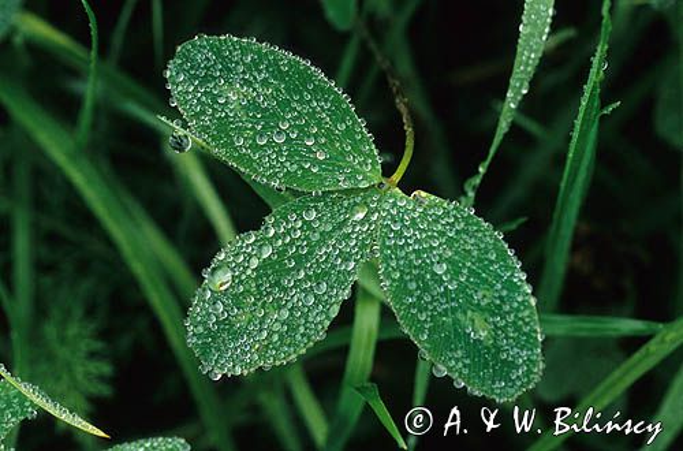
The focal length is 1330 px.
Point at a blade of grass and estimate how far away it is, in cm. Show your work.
Pixel: (547, 325)
Endpoints: (303, 356), (664, 325)
Apparent size = √((664 − 303)² + (356 − 325)²) = 362 px
Actual size ≈ 3.8 cm
Depth = focal length × actual size / apparent size = 1330 × 3.8 / 362 = 14.0 cm
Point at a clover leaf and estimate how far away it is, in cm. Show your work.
Pixel: (339, 233)
Endpoints: (167, 77), (522, 391)
Apparent size = √((522 − 167)² + (391 − 77)²) = 474 px
Actual size ≈ 4.2 cm
Depth = focal length × actual size / apparent size = 1330 × 4.2 / 474 = 11.8 cm
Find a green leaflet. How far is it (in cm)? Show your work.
Pixel: (272, 115)
Endpoints: (174, 58), (379, 178)
Apparent size = √((379 − 174)² + (178 − 58)²) = 238 px
Actual size ≈ 2.2 cm
Depth = focal length × actual size / apparent size = 1330 × 2.2 / 238 = 12.3 cm
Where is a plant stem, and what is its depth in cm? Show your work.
Pixel: (396, 100)
Endpoints: (362, 22), (405, 172)
Apparent size = √((405 − 362)² + (172 − 22)²) = 156 px
Actual size ≈ 1.5 cm
Depth = focal length × actual size / apparent size = 1330 × 1.5 / 156 = 12.8 cm
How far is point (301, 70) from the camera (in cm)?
12.2
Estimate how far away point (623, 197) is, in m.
0.18
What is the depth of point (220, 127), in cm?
12.0
